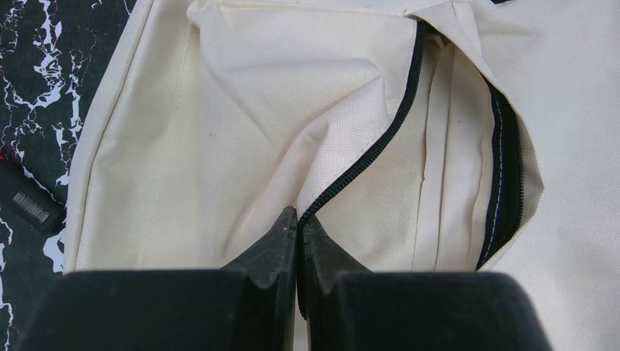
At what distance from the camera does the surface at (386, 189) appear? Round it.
7in
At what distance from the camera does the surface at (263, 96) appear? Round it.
6in
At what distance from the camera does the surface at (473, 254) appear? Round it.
7in
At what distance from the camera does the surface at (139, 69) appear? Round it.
7in
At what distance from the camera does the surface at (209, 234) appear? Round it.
7in
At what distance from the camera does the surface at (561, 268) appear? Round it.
7in
